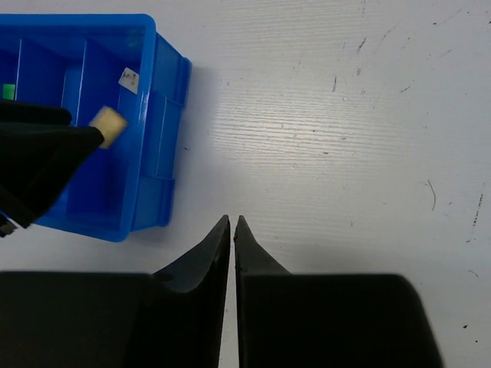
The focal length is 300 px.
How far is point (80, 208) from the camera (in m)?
0.317
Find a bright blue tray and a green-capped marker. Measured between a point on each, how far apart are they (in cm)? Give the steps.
Bright blue tray: pixel (64, 60), depth ≈ 36.4 cm
Green-capped marker: pixel (9, 88), depth ≈ 37.5 cm
Offset across the image ≈ 8.1 cm
Depth offset = 37.5 - 36.4 = 1.1 cm
Distance = √(offset across the image² + depth offset²) = √(8.1² + 1.1²) = 8.2 cm
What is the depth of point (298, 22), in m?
0.303
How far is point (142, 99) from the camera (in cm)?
25.5
